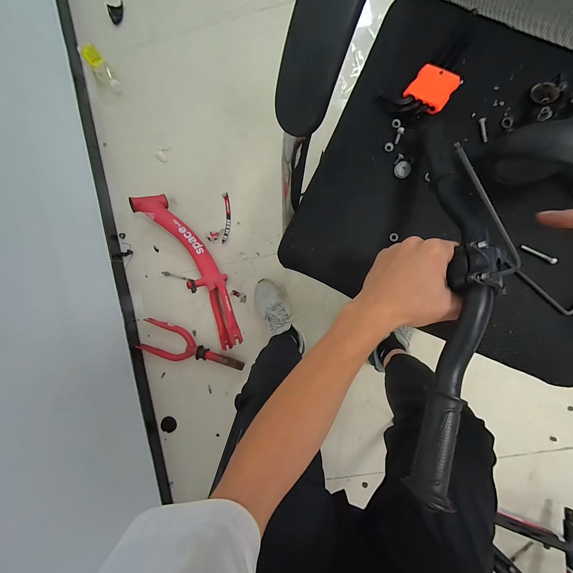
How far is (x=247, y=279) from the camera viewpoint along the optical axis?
0.830 meters

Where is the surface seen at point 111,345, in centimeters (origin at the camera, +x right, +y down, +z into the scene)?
(-56.5, 18.9, 77.7)

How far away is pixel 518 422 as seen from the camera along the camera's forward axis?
783 mm

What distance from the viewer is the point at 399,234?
0.343 m

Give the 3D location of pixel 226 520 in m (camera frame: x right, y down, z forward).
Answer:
(-0.049, 0.191, 0.196)

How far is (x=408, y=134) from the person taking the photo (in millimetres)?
343

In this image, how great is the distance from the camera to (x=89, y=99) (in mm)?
803

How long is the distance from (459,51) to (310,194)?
278mm

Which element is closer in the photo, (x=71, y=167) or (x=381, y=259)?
(x=381, y=259)

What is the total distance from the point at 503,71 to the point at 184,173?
82.0cm

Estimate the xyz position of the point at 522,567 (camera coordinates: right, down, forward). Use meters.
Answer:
(0.773, 0.917, 0.786)

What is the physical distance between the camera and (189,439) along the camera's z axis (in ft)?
2.820

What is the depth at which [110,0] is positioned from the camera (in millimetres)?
827

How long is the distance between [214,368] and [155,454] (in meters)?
0.335

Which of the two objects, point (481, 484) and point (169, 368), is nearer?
point (481, 484)

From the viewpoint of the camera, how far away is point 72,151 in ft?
2.306

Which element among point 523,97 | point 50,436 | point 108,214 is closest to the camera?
point 523,97

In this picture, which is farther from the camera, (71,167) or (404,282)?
(71,167)

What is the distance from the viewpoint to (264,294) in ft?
2.491

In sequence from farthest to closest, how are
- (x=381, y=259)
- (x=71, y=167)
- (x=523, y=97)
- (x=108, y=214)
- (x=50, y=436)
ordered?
1. (x=108, y=214)
2. (x=71, y=167)
3. (x=50, y=436)
4. (x=523, y=97)
5. (x=381, y=259)

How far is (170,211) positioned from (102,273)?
0.924ft

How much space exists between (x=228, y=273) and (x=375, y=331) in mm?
659

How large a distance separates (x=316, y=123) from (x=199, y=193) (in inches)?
28.36
